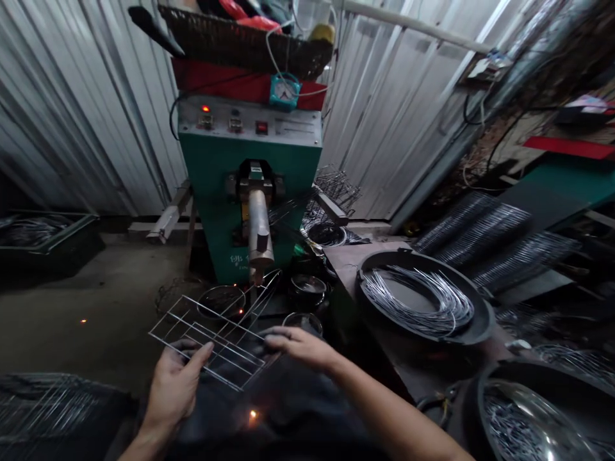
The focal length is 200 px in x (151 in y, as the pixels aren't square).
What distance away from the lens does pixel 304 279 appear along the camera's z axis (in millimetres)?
1087

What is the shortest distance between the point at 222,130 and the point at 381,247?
85.1 centimetres

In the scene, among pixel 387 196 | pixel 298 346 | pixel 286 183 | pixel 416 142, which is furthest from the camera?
pixel 387 196

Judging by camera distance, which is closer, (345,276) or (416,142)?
(345,276)

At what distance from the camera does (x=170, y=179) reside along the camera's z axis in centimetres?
113.8

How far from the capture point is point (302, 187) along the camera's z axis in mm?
634

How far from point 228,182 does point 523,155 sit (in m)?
2.574

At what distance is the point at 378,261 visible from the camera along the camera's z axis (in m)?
0.789

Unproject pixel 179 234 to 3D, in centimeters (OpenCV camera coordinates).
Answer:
(-94.5, 4.0, 145.2)

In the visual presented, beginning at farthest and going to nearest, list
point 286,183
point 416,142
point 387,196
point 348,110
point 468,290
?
point 387,196 > point 416,142 > point 348,110 > point 468,290 > point 286,183

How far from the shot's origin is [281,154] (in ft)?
1.789

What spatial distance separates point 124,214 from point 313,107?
57.76 inches

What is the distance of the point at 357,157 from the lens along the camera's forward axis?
1.276 metres

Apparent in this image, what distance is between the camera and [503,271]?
1339 millimetres

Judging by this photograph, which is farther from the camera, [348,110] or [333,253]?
[348,110]

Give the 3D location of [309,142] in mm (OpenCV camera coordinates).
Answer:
(5, -305, 541)

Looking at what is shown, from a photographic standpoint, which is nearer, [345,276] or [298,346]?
[298,346]

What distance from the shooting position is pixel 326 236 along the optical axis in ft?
4.082

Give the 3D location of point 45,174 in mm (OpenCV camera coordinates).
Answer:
(-1298, -368, 953)

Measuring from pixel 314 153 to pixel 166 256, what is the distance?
4.460ft

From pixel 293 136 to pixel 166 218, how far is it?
0.409 metres

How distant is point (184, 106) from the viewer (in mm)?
463

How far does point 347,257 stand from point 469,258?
118.8cm
